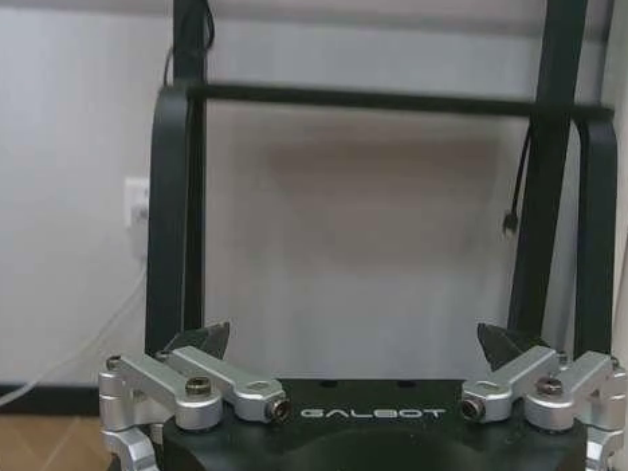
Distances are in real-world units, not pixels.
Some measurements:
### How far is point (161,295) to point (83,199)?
356 mm.

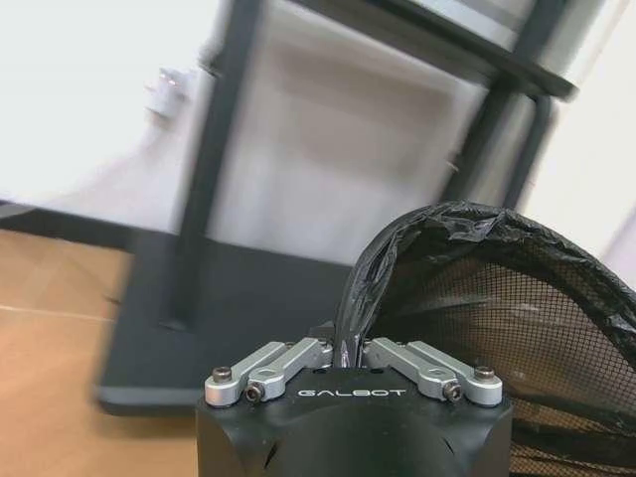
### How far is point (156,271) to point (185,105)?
321 mm.

